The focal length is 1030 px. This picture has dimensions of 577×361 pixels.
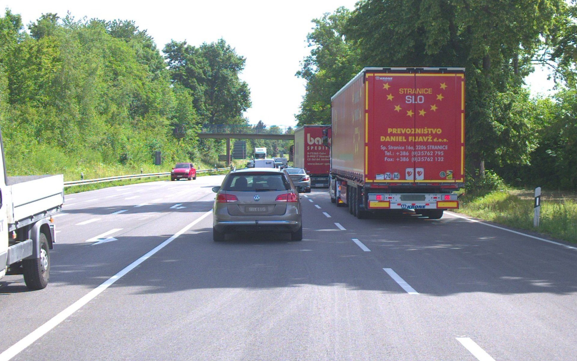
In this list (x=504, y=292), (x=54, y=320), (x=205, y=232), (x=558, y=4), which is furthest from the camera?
(x=558, y=4)

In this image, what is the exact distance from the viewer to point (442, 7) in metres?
41.1

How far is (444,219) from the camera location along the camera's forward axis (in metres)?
28.7

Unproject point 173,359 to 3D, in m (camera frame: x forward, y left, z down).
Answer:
(8.17, 0.91, 1.41)

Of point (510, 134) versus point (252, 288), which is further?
point (510, 134)

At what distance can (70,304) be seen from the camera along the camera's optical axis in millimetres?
11263

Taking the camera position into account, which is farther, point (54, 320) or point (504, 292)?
point (504, 292)

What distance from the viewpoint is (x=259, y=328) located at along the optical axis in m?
9.72

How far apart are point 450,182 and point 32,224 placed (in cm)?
1563

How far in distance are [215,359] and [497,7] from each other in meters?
38.0

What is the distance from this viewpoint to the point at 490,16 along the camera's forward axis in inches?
1579

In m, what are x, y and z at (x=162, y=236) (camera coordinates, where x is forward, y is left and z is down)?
(22.15, 2.71, 1.19)

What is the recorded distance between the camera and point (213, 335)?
9.21 metres

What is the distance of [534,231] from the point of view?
2404 cm

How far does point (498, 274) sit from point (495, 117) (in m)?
28.8

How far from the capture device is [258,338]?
9.00 meters

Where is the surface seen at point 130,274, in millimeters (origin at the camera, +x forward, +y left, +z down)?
(14376, 2201, 1295)

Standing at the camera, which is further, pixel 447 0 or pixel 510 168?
pixel 510 168

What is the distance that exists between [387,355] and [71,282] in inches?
246

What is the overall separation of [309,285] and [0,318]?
4.25 m

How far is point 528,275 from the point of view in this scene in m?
14.3

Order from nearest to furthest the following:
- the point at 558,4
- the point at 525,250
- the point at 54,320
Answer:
the point at 54,320
the point at 525,250
the point at 558,4

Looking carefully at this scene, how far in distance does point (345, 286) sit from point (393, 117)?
13246 mm
